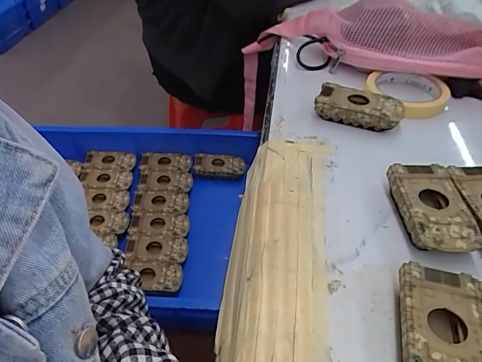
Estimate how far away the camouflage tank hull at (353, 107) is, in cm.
44.1
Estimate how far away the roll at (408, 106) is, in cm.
47.1
